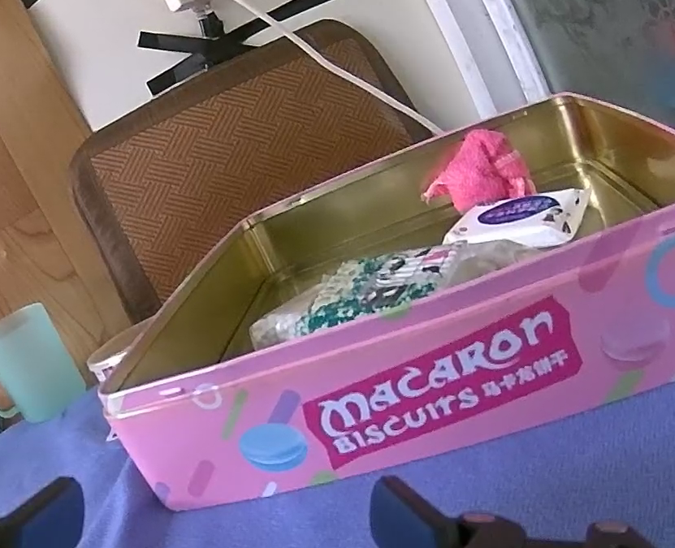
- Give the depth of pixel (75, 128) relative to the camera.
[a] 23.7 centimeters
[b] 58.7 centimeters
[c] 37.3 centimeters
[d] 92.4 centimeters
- b
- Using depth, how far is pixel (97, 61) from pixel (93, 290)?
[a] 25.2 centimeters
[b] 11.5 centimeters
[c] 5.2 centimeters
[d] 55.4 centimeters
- a
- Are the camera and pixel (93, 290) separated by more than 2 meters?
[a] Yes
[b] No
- b
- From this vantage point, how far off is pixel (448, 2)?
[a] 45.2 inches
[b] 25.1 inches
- b
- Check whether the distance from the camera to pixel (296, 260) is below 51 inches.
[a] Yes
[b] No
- a
